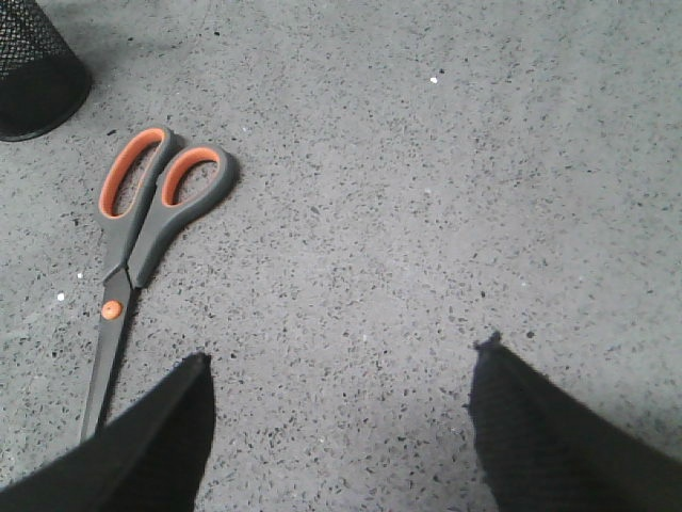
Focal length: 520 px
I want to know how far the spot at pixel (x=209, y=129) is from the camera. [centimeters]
34 centimeters
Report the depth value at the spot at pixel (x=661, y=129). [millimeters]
279 millimeters
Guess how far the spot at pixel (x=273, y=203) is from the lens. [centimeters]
30 centimeters
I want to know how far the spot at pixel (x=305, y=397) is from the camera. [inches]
9 inches
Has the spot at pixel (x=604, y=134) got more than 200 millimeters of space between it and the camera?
Yep
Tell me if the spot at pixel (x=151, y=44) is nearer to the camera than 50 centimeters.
Yep
